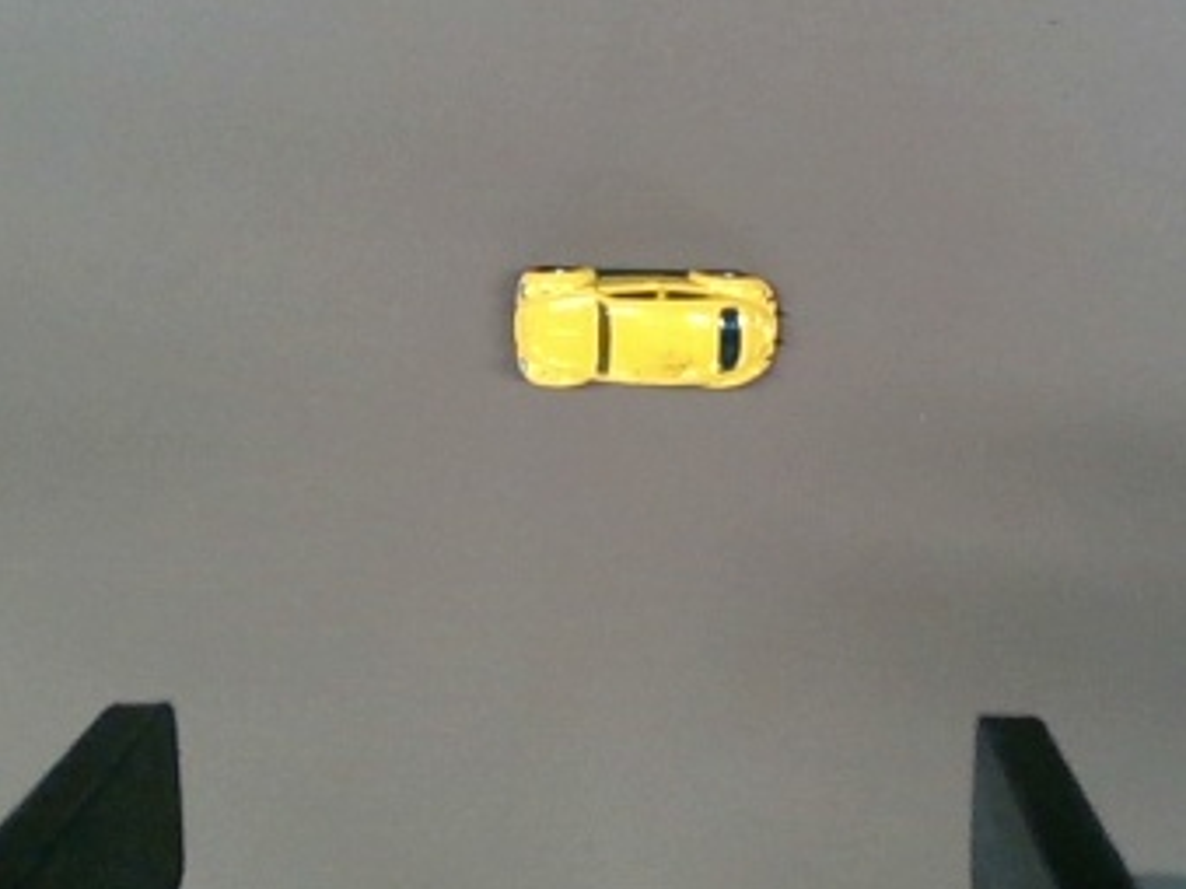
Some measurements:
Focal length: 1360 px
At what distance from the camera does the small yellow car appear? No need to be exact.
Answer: Its depth is about 21in.
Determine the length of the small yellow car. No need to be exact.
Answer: I'd guess 4in.
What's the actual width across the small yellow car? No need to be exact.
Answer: Around 2in across.
